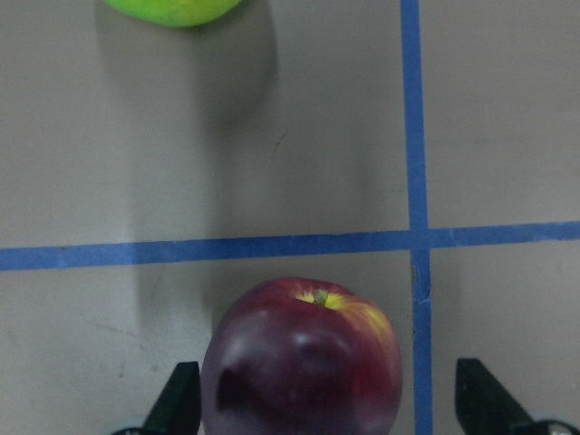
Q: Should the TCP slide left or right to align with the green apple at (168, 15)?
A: left
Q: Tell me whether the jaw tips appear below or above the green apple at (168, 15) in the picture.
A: below
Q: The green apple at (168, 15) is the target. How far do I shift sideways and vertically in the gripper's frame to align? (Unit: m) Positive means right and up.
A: [-0.059, 0.133]
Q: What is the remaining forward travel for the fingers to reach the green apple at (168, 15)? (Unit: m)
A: 0.012
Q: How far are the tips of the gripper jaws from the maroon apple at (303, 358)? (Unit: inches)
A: 1.0
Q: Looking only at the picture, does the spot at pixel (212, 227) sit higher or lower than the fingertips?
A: higher
